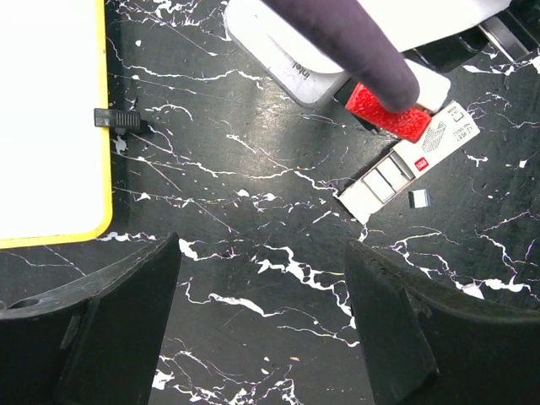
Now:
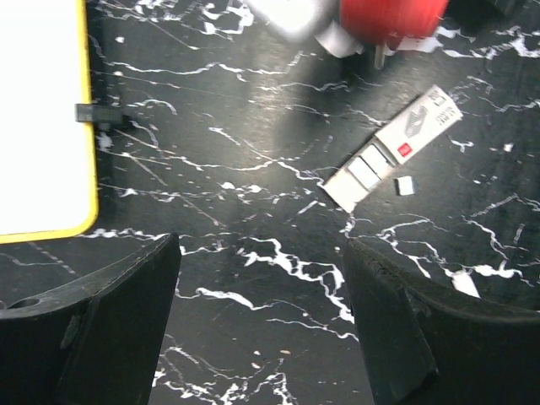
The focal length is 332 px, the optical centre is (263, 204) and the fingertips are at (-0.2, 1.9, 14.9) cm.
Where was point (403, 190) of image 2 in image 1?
[417, 203]
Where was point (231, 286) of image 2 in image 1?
[243, 292]
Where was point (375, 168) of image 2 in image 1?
[390, 180]
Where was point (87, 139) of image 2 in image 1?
[104, 143]
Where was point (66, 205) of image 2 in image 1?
[82, 209]
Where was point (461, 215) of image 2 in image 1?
[474, 229]
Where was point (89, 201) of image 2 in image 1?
[103, 205]
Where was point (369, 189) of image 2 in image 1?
[384, 201]
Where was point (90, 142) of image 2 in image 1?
[107, 146]
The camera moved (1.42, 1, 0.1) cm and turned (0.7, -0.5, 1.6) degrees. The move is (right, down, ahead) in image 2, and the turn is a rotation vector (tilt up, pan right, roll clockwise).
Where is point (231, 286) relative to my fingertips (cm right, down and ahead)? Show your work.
Same point in image 1: (243, 292)
Lens distortion: small
Without the rotation = (243, 292) rotated by (-0.7, 0.5, -1.6) degrees = (248, 297)
Parallax in x = 248 - 231 = 17 px
Pixels from centre = 248 - 263 = -15 px
Depth = (focal length · move right - pixels from centre · move ahead) / parallax = (332 · 1.42 - (-15) · 0.1) / 17 = (471.44 - (-1.5)) / 17 = 472.94 / 17 = 27.8 cm
Right of the camera = (x - centre x) · depth / focal length = (231 - 263) · 27.8 / 332 = -2.7 cm
Down from the camera = (y - centre y) · depth / focal length = (286 - 204) · 27.8 / 332 = 6.9 cm
From the fingertips = (right, down, depth) - fingertips = (-2.7, 6.9, 27.8) - (-0.2, 1.9, 14.9) = (-2.5, 5.0, 12.9) cm
Between the fingers? no
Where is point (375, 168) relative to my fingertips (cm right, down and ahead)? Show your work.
Same point in image 1: (390, 180)
Lens distortion: small
Without the rotation = (390, 180) rotated by (-0.7, 0.5, -1.6) degrees = (393, 180)
Parallax in x = 393 - 375 = 18 px
Pixels from centre = 393 - 263 = 130 px
Depth = (focal length · move right - pixels from centre · move ahead) / parallax = (332 · 1.42 - 130 · 0.1) / 18 = (471.44 - 13) / 18 = 458.44 / 18 = 25.5 cm
Right of the camera = (x - centre x) · depth / focal length = (375 - 263) · 25.5 / 332 = 8.6 cm
Down from the camera = (y - centre y) · depth / focal length = (168 - 204) · 25.5 / 332 = -2.8 cm
From the fingertips = (right, down, depth) - fingertips = (8.6, -2.8, 25.5) - (-0.2, 1.9, 14.9) = (8.8, -4.7, 10.6) cm
Between the fingers? no
